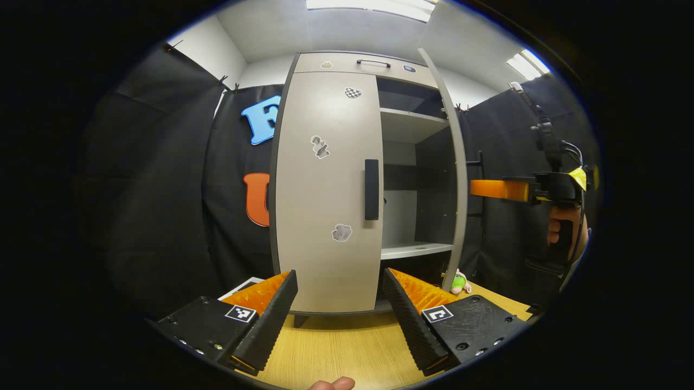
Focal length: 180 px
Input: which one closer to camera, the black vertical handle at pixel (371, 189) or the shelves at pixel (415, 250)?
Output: black vertical handle
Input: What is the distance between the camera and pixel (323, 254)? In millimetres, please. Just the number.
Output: 373
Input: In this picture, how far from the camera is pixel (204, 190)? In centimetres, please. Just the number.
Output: 65.3
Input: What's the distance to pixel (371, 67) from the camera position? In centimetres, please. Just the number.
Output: 37.9
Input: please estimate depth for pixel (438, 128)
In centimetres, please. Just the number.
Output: 46.1
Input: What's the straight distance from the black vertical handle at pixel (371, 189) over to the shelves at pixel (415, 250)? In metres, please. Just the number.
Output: 0.264
